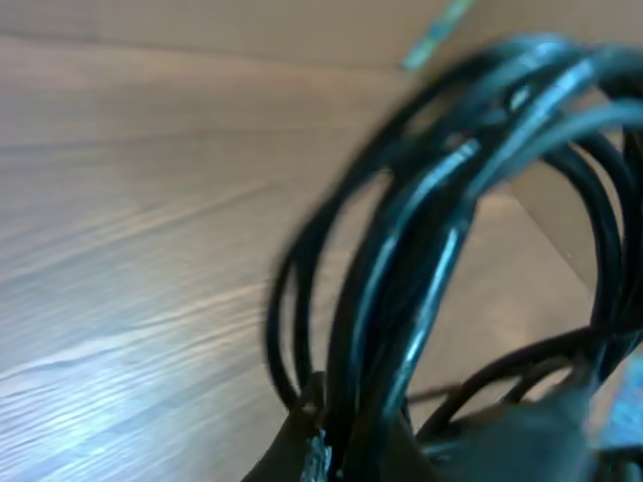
- I need to know which is nearer the camera, the spot at (401, 221) or the spot at (185, 414).
= spot at (401, 221)
- How far is the spot at (205, 328) from where the picture was taken in inches? Digits only.
= 16.9
- Depth estimate for the spot at (50, 114), please. Give it in inches. Digits only.
= 18.9
- In terms of distance from the camera, does the spot at (20, 339) exceed the spot at (366, 300)?
= yep
